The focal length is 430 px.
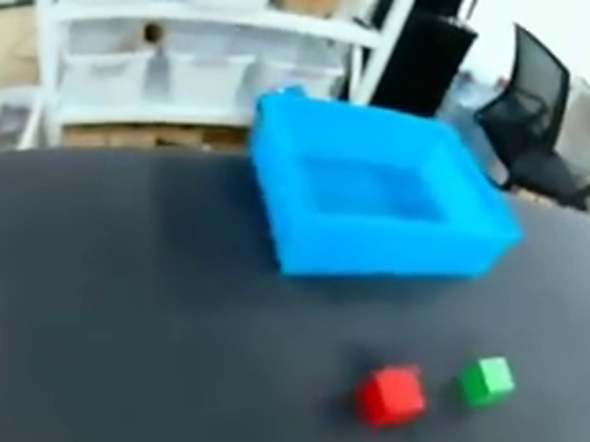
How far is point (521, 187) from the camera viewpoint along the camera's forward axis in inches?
56.75

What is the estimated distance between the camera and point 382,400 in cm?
26.5

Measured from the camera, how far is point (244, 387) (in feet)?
0.874

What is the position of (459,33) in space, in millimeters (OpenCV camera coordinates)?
(663, -783, 1546)

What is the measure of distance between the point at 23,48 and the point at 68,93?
108.9cm

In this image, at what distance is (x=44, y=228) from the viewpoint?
30.3 cm

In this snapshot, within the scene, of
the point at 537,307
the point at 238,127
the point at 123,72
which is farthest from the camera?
the point at 238,127

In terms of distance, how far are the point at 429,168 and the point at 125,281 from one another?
14.37 inches

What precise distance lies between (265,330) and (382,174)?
256mm

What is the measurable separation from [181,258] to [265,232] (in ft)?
0.262

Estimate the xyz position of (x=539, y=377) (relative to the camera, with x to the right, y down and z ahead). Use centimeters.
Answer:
(24.8, 13.9, 36.0)

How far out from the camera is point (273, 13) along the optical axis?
1266 mm

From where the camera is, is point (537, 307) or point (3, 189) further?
point (537, 307)

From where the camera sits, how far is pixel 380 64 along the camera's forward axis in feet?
4.911

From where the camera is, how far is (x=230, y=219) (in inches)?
14.54

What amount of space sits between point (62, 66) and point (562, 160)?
6.210 ft

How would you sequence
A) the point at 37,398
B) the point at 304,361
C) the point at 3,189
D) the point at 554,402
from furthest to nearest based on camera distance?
1. the point at 554,402
2. the point at 3,189
3. the point at 304,361
4. the point at 37,398

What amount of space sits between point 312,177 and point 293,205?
131 mm

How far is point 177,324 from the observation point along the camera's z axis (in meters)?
0.283

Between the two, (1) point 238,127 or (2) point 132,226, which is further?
(1) point 238,127

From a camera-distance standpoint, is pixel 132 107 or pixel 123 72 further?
pixel 132 107

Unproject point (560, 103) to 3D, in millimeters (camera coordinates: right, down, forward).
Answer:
(897, -450, 1244)

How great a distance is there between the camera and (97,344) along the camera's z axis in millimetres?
253
